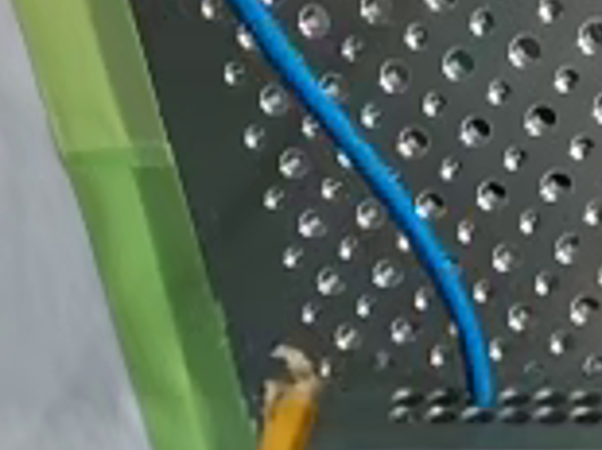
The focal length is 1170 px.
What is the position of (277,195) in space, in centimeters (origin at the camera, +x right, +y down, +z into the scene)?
(-0.7, -0.9, 37.5)

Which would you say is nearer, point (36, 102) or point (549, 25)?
point (549, 25)

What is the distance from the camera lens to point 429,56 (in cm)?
33.3

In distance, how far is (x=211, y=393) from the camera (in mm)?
411

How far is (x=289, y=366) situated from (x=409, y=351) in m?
0.044

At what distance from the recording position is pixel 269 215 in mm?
375

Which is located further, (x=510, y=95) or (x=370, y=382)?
(x=510, y=95)

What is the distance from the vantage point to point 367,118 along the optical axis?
34.9 cm

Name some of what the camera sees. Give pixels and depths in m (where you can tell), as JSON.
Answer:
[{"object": "green tape", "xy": [102, 137], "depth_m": 0.389}, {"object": "blue cable", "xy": [308, 102]}]

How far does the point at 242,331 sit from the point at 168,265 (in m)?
0.032

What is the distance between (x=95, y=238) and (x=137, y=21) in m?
0.078

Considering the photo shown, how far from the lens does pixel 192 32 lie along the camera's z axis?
0.362 metres

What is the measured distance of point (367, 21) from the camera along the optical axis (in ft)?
1.108

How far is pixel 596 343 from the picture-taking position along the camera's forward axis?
345 millimetres

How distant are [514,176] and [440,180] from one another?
0.075 ft

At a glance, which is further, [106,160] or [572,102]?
[106,160]

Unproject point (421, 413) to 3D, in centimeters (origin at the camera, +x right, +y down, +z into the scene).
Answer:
(1.2, 1.9, 11.5)

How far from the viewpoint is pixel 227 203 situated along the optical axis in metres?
0.379
